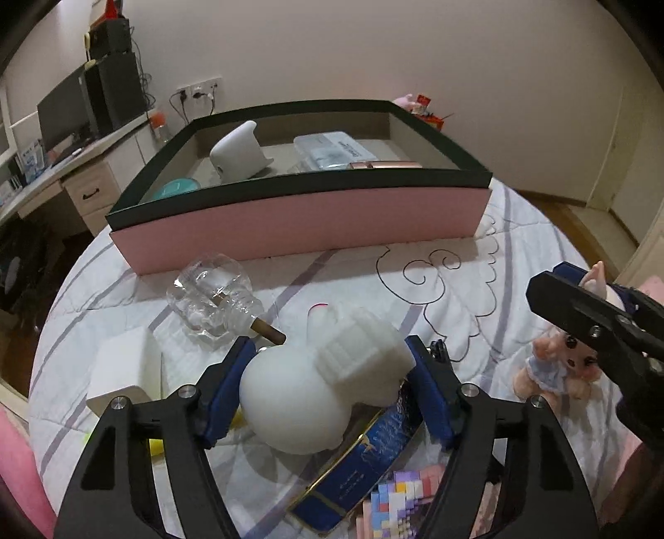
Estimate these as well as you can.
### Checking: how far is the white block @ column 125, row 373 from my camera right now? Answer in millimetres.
Approximately 82 millimeters

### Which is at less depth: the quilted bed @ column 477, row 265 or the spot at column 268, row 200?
The spot at column 268, row 200

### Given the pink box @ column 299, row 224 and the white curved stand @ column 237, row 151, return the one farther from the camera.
The white curved stand

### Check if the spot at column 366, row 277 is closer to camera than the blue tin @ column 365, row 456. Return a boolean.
False

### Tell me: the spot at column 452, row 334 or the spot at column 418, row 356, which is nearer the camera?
The spot at column 418, row 356

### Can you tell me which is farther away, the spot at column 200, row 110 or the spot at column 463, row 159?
The spot at column 200, row 110

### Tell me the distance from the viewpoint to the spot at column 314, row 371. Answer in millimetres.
Approximately 80 millimeters

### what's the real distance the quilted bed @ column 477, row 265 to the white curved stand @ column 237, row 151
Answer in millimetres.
Approximately 223 millimeters

